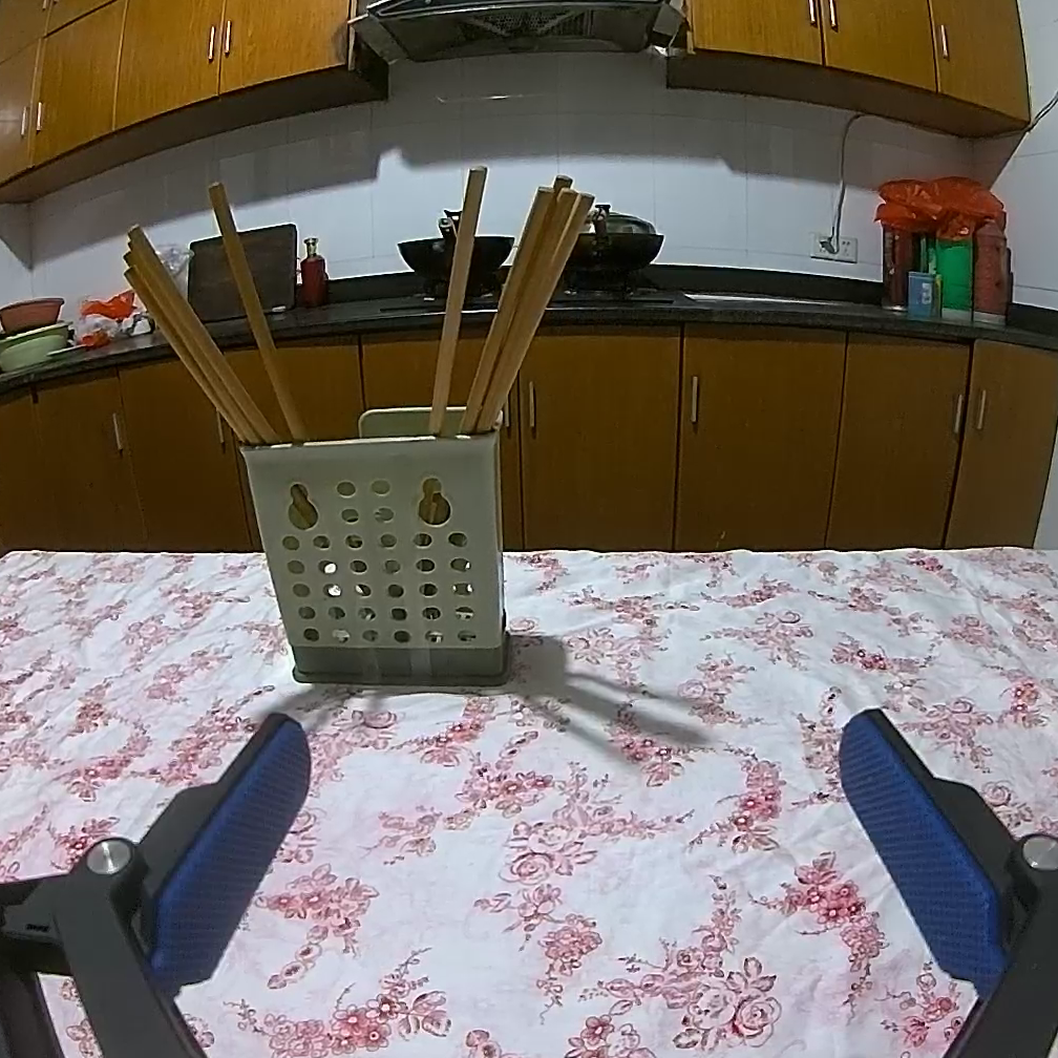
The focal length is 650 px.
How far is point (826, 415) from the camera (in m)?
1.518
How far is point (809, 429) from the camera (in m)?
1.533
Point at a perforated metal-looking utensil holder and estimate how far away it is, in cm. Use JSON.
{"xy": [379, 532], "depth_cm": 32.0}
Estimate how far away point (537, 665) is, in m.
0.379
